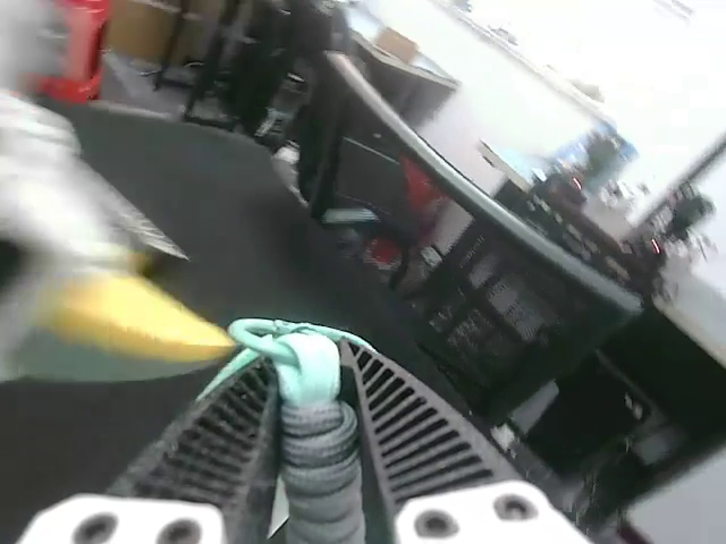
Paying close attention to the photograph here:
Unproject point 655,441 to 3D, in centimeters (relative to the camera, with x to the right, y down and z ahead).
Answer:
(96.8, 57.1, 167.4)

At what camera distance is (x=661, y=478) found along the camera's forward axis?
5.451 ft

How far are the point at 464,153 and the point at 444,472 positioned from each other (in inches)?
89.42

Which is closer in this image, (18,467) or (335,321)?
(18,467)

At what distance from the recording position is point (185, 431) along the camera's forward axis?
8.9 cm

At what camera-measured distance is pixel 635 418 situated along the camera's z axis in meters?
1.67

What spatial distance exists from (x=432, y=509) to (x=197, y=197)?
0.55 meters

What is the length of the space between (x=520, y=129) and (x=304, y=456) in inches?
86.38

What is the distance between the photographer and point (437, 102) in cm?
231.9

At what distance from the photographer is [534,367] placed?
70.1cm

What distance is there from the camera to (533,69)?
2028 mm

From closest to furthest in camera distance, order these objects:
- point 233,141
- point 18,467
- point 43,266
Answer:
point 43,266 → point 18,467 → point 233,141

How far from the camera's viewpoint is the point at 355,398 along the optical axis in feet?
0.36

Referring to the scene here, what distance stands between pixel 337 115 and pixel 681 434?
5.134 feet

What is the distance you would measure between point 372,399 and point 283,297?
1.425 feet

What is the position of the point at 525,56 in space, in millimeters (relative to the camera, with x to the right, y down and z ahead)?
(670, -828, 2045)

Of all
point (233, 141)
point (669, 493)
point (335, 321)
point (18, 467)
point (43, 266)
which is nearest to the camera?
point (43, 266)

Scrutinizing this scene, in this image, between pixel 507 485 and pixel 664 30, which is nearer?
pixel 507 485

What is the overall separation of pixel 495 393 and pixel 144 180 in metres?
0.55

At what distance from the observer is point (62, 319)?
0.12m

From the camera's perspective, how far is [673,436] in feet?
5.34

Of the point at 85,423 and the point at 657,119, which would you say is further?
the point at 657,119

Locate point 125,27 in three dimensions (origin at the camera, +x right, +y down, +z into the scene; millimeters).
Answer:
(-949, -978, 2127)
